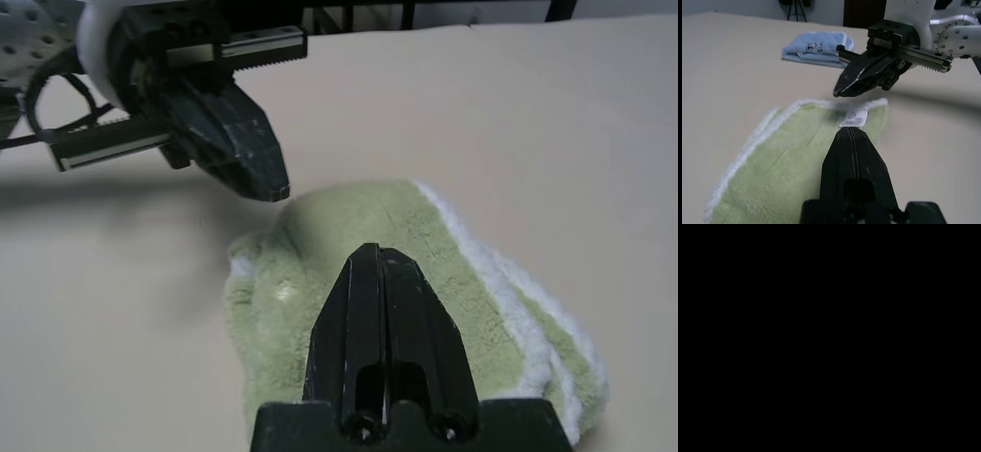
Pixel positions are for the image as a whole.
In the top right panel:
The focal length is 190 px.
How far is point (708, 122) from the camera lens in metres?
0.268

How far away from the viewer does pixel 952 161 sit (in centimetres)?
22.4

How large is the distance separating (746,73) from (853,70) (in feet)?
0.992

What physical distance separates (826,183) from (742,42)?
61.3cm

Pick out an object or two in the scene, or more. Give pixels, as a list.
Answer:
- small white label (853, 119)

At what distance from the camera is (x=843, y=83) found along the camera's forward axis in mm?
170

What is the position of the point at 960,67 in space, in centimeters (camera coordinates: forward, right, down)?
(43.9, 31.2, -11.4)

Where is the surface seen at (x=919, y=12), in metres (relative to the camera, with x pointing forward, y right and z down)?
(0.194, 0.093, -0.110)

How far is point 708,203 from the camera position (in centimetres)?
17.1

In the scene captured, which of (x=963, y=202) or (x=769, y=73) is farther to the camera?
(x=769, y=73)

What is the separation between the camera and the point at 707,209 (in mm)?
164

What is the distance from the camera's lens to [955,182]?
202 millimetres

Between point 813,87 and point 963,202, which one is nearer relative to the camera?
point 963,202

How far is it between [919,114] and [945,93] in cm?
9.6

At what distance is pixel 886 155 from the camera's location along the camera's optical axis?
23.1 cm

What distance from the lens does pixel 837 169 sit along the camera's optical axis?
8.2 centimetres

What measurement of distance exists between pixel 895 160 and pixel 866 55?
13.0 cm

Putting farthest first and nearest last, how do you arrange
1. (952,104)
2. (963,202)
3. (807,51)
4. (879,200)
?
(807,51) > (952,104) > (963,202) > (879,200)
